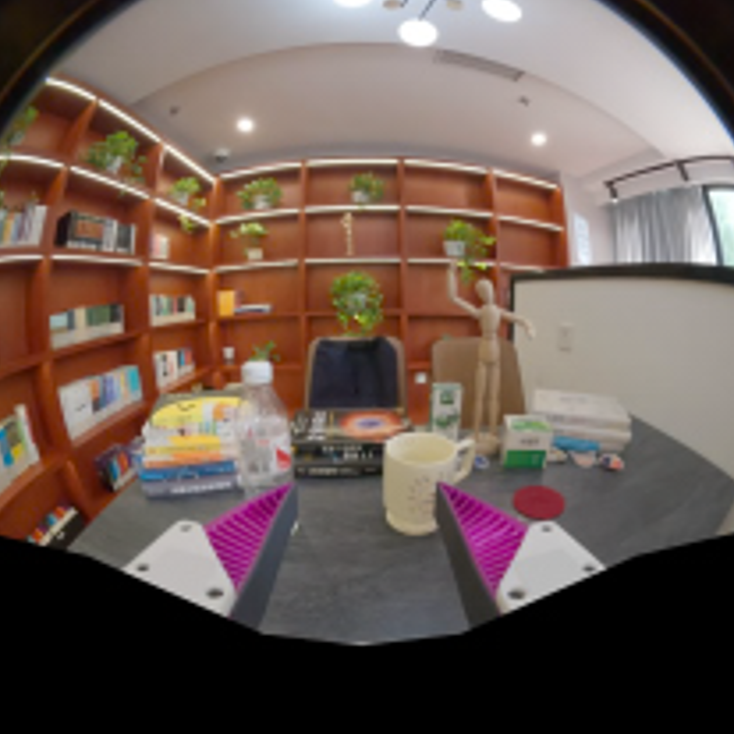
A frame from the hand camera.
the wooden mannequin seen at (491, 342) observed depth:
0.52 meters.
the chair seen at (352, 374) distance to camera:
1.15 meters.
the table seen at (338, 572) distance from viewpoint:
0.29 meters.
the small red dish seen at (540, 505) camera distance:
0.37 meters.
